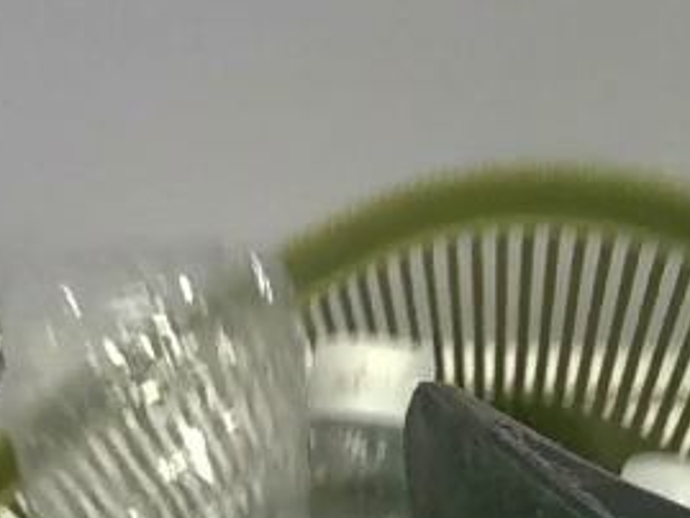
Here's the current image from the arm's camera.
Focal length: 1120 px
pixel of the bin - (x=660, y=226)
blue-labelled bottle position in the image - no blue-labelled bottle visible
